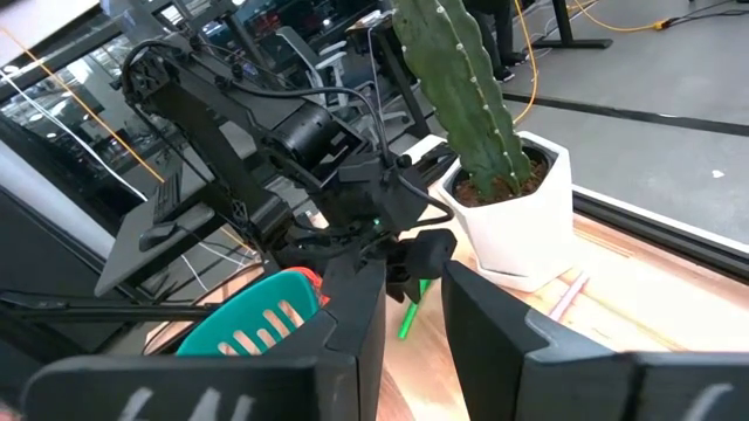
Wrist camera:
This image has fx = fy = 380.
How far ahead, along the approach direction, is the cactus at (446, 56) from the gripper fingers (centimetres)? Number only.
25.1
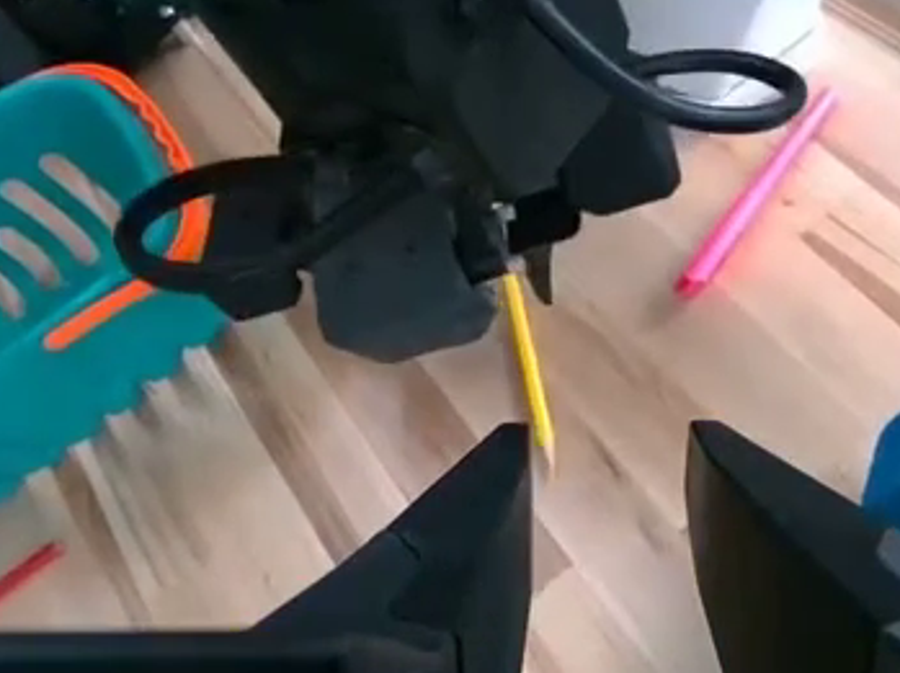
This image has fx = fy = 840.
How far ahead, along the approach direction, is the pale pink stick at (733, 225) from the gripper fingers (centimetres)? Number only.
29.3
